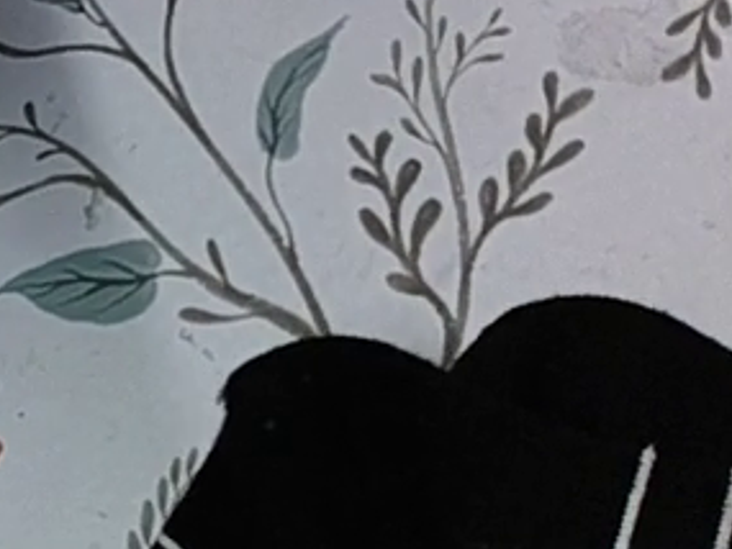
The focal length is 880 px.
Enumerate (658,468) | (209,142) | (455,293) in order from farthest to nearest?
(209,142) → (455,293) → (658,468)

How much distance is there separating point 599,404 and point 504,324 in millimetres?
17

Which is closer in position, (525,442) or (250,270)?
(525,442)

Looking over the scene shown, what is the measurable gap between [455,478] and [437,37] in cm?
7.2

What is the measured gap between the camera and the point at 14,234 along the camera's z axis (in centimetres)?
14.7

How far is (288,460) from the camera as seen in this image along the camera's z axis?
106mm

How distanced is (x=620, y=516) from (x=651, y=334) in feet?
0.077

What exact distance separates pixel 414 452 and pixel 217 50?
0.085 meters

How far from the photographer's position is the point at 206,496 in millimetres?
108

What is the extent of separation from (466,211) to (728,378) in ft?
0.140

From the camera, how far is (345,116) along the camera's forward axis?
0.445 ft

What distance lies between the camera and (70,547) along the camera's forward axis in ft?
0.381

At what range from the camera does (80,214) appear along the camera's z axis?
0.473ft

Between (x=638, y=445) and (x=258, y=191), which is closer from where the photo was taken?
(x=638, y=445)

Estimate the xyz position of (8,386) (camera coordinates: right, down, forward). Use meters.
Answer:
(-0.058, 0.018, 0.133)

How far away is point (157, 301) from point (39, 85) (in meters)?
0.063

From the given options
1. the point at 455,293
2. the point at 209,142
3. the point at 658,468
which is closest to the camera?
the point at 658,468

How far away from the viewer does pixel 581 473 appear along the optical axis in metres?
0.096

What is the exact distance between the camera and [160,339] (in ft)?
0.418

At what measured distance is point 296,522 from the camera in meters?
0.102

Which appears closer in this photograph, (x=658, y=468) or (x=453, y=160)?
(x=658, y=468)

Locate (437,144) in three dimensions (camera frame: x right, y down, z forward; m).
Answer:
(0.011, -0.019, 0.128)

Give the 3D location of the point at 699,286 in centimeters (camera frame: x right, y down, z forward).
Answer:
(4.3, 0.1, 10.7)
